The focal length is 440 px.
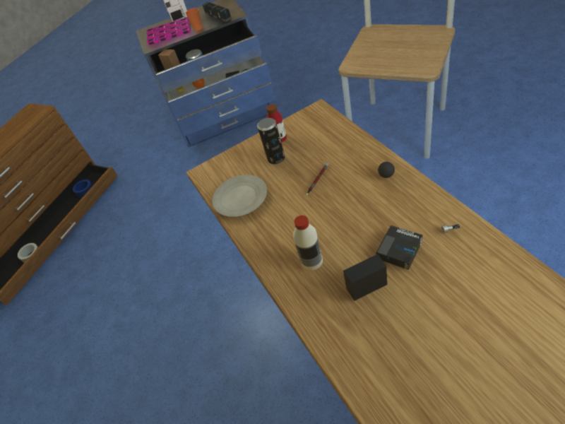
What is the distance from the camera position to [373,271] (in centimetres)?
89.9

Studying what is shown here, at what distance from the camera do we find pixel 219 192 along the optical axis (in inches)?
48.69

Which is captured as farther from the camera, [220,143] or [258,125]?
[220,143]

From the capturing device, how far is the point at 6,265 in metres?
2.22

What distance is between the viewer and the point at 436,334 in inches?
34.03

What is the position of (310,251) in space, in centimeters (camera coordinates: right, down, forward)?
(6.1, 8.6, 96.5)

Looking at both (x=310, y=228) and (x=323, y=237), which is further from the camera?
(x=323, y=237)

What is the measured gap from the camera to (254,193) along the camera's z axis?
1.22m

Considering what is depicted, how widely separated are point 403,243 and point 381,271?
0.381 ft

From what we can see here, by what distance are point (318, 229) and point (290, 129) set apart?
0.41 m

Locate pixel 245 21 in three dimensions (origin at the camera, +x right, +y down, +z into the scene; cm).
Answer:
(-18.8, -96.7, 223.6)

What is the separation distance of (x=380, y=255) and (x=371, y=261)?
7.8 centimetres

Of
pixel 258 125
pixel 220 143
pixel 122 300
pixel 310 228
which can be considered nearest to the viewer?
pixel 310 228

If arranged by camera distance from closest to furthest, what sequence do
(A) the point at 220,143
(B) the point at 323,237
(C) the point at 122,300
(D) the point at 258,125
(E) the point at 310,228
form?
(E) the point at 310,228 → (B) the point at 323,237 → (D) the point at 258,125 → (C) the point at 122,300 → (A) the point at 220,143

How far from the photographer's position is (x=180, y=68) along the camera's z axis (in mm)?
2045

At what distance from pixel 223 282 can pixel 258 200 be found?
819 millimetres

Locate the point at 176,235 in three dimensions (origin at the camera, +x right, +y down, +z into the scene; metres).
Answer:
(-0.519, 0.115, 2.147)

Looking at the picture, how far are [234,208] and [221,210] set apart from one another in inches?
1.44

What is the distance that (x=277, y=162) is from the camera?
1275 mm

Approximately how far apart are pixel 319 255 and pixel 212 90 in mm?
1370

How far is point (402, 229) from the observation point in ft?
3.32

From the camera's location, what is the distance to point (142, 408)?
5.304ft
